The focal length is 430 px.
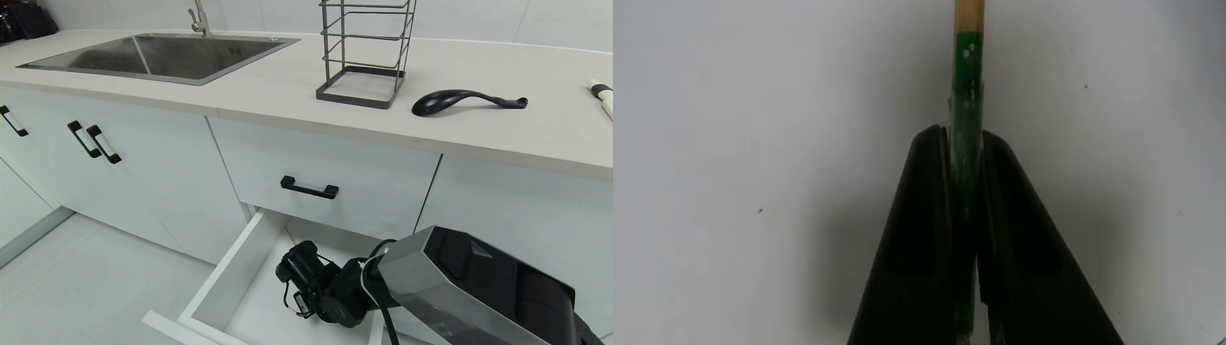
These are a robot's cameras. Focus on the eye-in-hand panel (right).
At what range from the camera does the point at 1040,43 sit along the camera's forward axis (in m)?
0.136

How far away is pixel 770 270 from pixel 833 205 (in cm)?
3.0

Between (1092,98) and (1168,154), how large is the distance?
35 mm

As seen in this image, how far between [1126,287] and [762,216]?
12.8 centimetres

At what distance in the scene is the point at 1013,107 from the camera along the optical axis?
13.8cm

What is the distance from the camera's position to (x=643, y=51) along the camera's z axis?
0.123 m

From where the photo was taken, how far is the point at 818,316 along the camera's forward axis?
0.476 feet

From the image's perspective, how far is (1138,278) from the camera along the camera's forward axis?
0.154 metres

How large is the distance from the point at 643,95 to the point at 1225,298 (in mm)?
208

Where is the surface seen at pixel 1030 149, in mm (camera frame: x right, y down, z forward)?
(37, -8, 141)

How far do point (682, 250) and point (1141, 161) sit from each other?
0.153 metres

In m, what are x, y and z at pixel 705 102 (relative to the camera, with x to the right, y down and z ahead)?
(-0.064, -0.021, 0.128)

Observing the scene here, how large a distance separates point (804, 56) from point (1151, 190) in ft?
0.407

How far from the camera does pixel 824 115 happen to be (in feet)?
0.434

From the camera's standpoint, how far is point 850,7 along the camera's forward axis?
127 mm

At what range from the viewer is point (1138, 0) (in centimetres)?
13.7

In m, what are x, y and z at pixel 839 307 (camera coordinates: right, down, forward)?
(-0.026, 0.044, 0.145)

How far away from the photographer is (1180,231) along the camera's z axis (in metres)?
0.153
